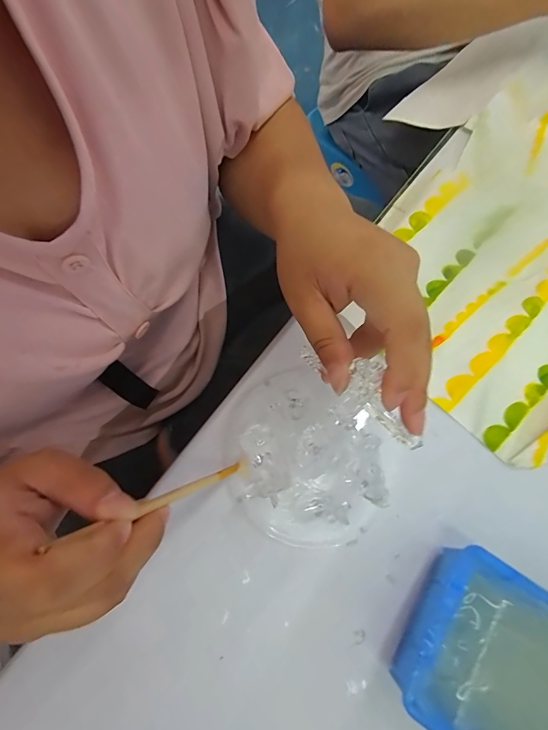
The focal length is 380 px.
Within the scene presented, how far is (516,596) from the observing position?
214 mm

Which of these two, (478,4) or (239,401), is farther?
(478,4)

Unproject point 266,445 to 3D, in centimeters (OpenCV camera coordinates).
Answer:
(-0.5, 6.0, 28.0)

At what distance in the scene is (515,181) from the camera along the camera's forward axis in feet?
1.299

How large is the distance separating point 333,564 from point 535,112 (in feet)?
1.689

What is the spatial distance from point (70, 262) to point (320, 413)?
0.195 m

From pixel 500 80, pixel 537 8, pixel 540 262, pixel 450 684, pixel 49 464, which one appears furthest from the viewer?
pixel 500 80

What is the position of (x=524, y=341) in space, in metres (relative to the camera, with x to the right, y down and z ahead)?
(0.217, -0.021, 0.325)

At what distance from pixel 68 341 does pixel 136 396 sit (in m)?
0.145

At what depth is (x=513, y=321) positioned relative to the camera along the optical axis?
321 millimetres

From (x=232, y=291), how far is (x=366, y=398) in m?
0.312

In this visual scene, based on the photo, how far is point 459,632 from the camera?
20.9 centimetres

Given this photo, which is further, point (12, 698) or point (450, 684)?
point (12, 698)

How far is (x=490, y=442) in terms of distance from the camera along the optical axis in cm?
29.6

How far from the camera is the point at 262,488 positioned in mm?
276

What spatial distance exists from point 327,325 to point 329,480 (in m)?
0.126

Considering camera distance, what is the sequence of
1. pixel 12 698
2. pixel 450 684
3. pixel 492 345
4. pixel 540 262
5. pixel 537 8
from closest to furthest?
pixel 450 684, pixel 12 698, pixel 492 345, pixel 540 262, pixel 537 8

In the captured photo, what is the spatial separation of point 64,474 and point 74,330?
96mm

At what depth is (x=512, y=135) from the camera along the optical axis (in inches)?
16.27

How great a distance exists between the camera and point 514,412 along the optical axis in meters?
0.299

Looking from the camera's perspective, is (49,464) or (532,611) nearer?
(49,464)

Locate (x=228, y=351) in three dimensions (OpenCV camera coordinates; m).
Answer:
(-0.060, -0.018, 0.495)

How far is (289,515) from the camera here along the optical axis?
0.271 meters
